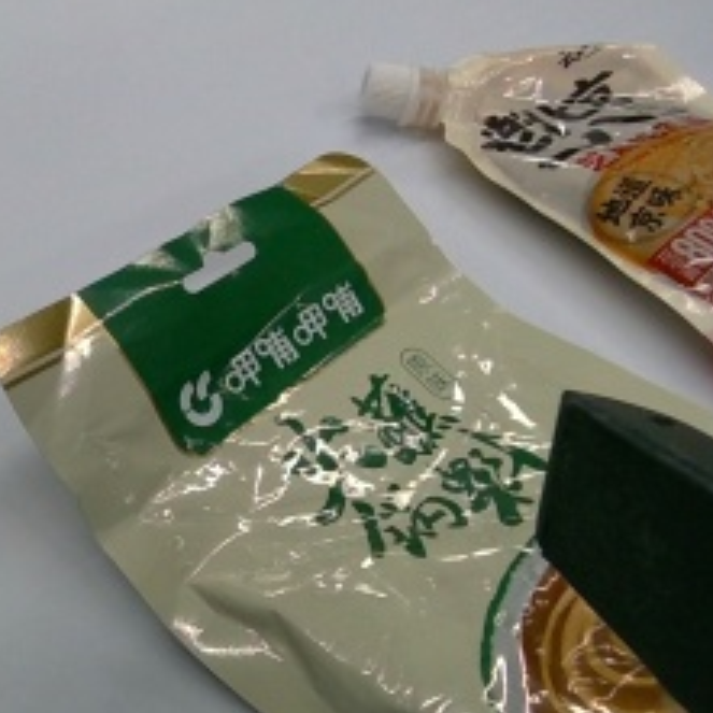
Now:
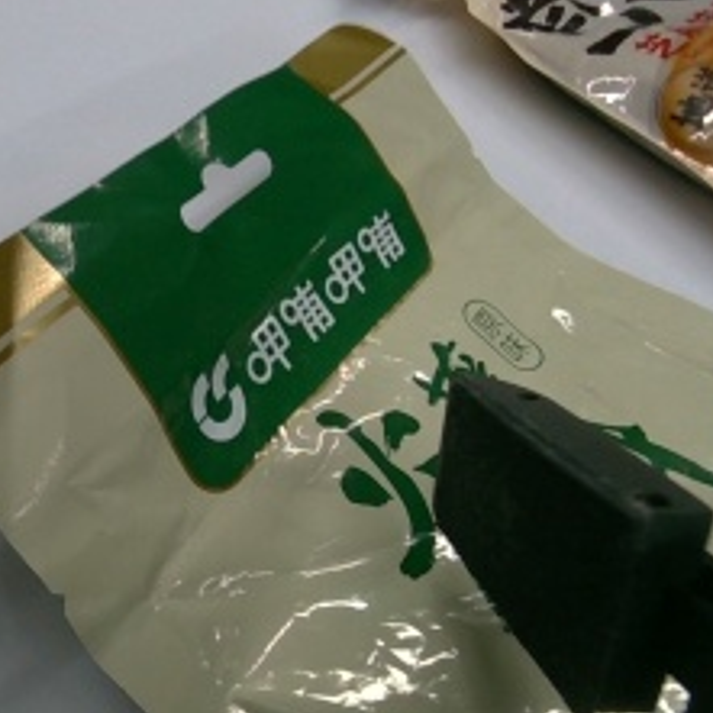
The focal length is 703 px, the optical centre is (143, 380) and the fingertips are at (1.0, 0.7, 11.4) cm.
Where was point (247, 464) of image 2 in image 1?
[219, 442]
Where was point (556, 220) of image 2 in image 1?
[496, 292]
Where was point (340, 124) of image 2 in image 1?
[315, 223]
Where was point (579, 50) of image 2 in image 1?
[532, 164]
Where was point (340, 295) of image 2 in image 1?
[305, 339]
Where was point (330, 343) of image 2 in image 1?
[293, 370]
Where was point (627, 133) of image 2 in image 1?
[562, 228]
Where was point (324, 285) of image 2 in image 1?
[293, 331]
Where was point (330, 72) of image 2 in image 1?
[313, 187]
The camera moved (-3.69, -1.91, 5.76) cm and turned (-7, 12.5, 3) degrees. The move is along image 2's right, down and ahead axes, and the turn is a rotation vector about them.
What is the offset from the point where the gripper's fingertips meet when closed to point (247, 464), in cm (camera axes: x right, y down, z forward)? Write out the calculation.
In image 1: (219, 442)
Lens distortion: small
Corrected for the turn = (219, 442) rotated by (7, -12.5, -3) degrees = (66, 356)
Disparity in x = 66 − 247 = -181 px
Pixels from centre = 66 − 143 = -77 px
Depth = (focal length × move right − pixels from centre × move ahead) / disparity = (703 × (-3.69) − (-77) × 5.76) / (-181) = (-2594.07 − (-443.52)) / (-181) = -2150.55 / (-181) = 11.9 cm
Right of the camera = (x − centre x) × depth / focal length = (247 − 143) × 11.9 / 703 = 1.8 cm
Down from the camera = (y − centre y) × depth / focal length = (464 − 380) × 11.9 / 703 = 1.4 cm
Offset = (right, down, depth) − fingertips = (1.8, 1.4, 11.9) − (1.0, 0.7, 11.4) = (0.8, 0.7, 0.5) cm
Between the fingers? yes
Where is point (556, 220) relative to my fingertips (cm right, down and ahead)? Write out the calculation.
In image 1: (496, 292)
Lens distortion: small
Corrected for the turn = (496, 292) rotated by (7, -12.5, -3) degrees = (319, 200)
Disparity in x = 319 − 556 = -237 px
Pixels from centre = 319 − 143 = 176 px
Depth = (focal length × move right − pixels from centre × move ahead) / disparity = (703 × (-3.69) − 176 × 5.76) / (-237) = (-2594.07 − 1013.76) / (-237) = -3607.83 / (-237) = 15.2 cm
Right of the camera = (x − centre x) × depth / focal length = (556 − 143) × 15.2 / 703 = 8.9 cm
Down from the camera = (y − centre y) × depth / focal length = (220 − 380) × 15.2 / 703 = -3.5 cm
Offset = (right, down, depth) − fingertips = (8.9, -3.5, 15.2) − (1.0, 0.7, 11.4) = (7.9, -4.2, 3.8) cm
Between the fingers? no
